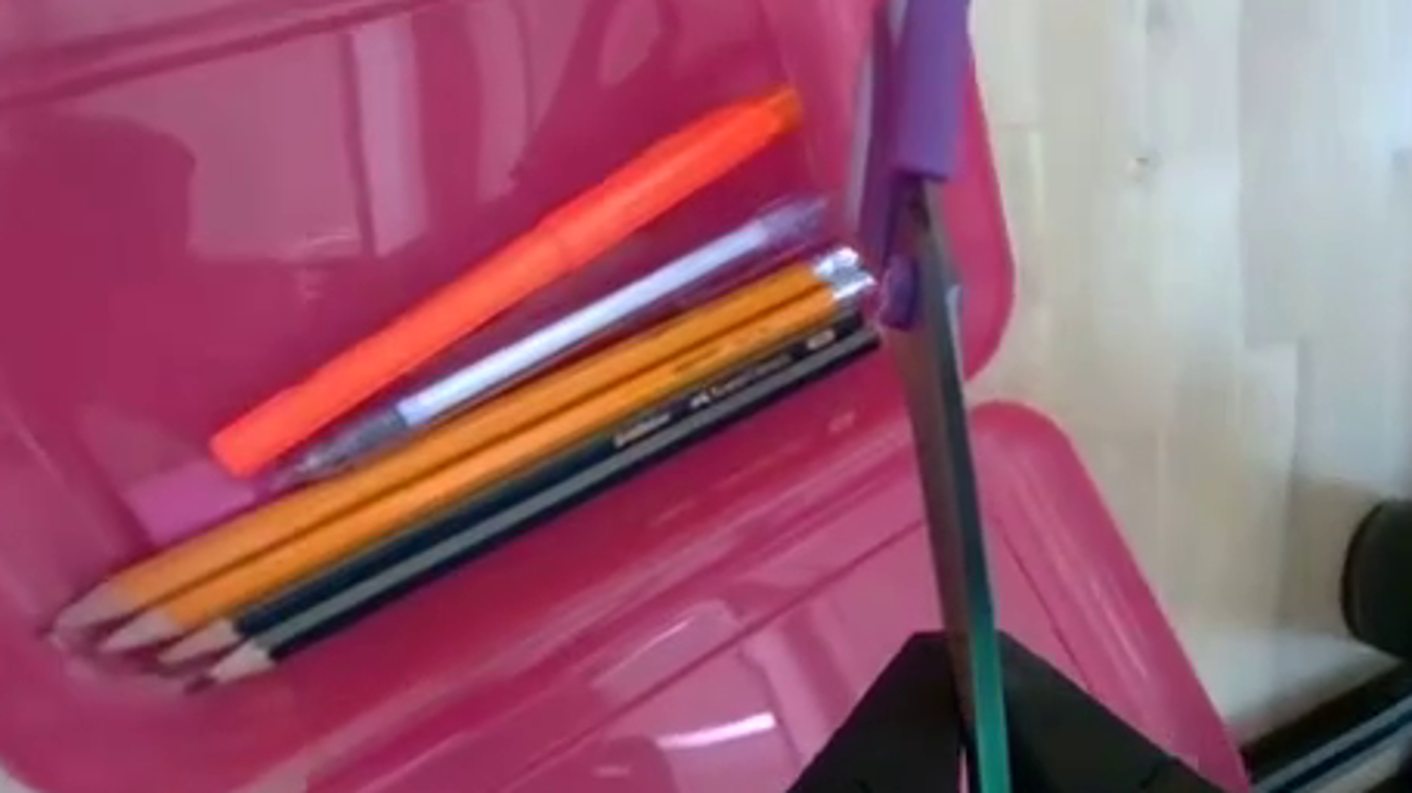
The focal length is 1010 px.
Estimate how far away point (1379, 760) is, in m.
0.448
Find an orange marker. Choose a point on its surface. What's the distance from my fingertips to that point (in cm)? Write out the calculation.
Where the fingertips would meet: pixel (956, 668), depth ≈ 10.9 cm
Orange marker: pixel (527, 261), depth ≈ 21.0 cm
Forward = object depth − fingertip depth = 21.0 − 10.9 = 10.1 cm
Right of the fingertips ≈ -8.0 cm
Down from the fingertips ≈ -6.8 cm
Total distance = √(forward² + right² + down²) = √(10.1² + (-8.0)² + (-6.8)²) = 14.6 cm
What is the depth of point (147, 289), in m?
0.181
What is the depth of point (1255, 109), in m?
0.361
